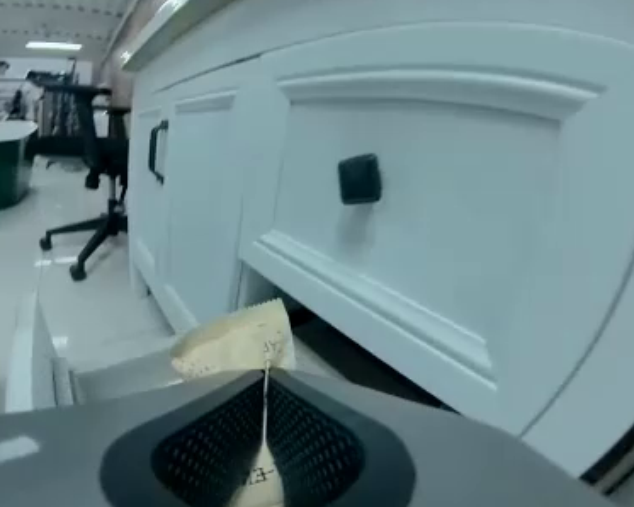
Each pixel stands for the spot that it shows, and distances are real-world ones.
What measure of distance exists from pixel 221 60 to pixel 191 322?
41.0 cm

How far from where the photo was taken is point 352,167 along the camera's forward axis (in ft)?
0.532

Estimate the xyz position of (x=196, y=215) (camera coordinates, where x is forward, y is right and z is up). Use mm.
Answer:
(345, -176, 57)

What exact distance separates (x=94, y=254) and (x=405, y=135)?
134.0 centimetres

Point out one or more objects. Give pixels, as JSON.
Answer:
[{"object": "packet", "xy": [235, 344]}]

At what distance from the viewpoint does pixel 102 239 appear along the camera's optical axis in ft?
2.889

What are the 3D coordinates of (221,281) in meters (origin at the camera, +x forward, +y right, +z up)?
(0.315, -0.122, -0.037)

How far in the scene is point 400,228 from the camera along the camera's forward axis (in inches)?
6.33

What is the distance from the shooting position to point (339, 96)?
0.171 m

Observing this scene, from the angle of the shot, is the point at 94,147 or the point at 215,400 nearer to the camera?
the point at 215,400

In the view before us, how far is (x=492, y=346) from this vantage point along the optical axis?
0.432 ft

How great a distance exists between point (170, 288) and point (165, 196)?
0.192 metres

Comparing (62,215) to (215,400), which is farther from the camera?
(62,215)

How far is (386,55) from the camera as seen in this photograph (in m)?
0.140

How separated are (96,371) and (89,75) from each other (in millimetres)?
5331

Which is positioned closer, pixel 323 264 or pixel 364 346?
pixel 364 346

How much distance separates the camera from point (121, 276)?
2.768ft

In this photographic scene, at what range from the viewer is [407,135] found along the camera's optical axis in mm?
147
